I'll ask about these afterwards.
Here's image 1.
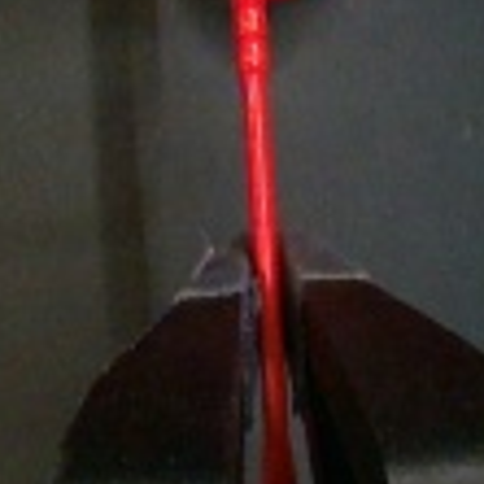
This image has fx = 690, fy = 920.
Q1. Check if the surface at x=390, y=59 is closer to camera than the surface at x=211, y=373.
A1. no

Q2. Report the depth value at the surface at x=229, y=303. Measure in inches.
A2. 4.3 inches

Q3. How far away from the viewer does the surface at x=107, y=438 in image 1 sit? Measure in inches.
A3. 3.1 inches

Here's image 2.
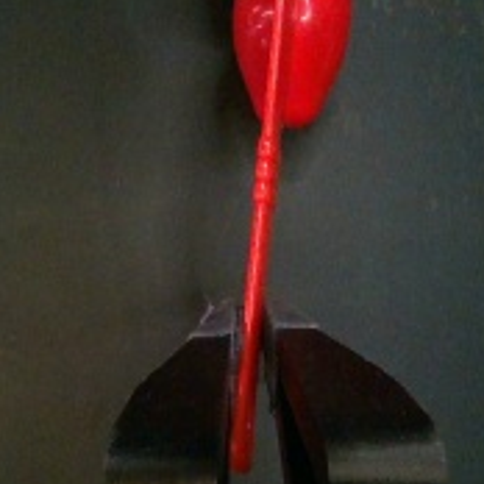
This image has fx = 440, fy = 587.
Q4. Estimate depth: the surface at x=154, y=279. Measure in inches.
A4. 9.0 inches

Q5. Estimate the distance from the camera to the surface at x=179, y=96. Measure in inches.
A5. 9.4 inches

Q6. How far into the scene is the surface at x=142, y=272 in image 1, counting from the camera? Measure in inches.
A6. 9.2 inches

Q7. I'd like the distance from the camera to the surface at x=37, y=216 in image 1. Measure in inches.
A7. 9.0 inches

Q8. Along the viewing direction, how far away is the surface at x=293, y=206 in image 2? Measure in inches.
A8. 9.3 inches

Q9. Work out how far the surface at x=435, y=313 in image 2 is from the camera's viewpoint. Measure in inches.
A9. 9.2 inches

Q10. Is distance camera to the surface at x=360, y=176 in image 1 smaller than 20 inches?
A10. yes

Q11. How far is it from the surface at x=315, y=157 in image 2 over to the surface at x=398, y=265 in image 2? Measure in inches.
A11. 2.4 inches

